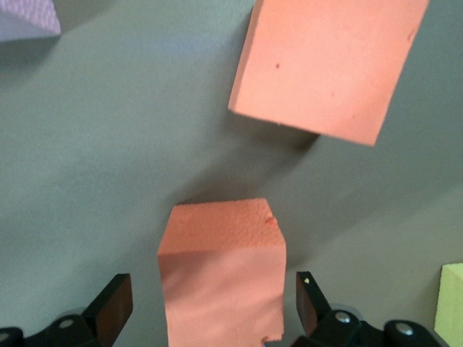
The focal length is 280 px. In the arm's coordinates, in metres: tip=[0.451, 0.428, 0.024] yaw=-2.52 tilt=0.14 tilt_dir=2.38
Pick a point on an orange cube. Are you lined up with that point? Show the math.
Orange cube: at (220, 272)
Where the gripper would land: (214, 276)
Error right in the image ≈ 0.004 m
Error up in the image ≈ 0.023 m
Image right, in the arm's axes = (cos(yaw), sin(yaw)) = (cos(-2.52), sin(-2.52)) = (-0.813, -0.582)
Image up, in the arm's axes = (-sin(yaw), cos(yaw)) = (0.582, -0.813)
Move = error right × image right + error up × image up = 0.004 × (-0.813, -0.582) + 0.023 × (0.582, -0.813) = (0.010, -0.021) m
Target = tip + move = (0.451, 0.428) + (0.010, -0.021) = (0.461, 0.407) m
Distance to move = √(0.010² + (-0.021)²) = 0.023 m
Lined up (within 0.02 m)? 0.023 ≥ 0.02, so no
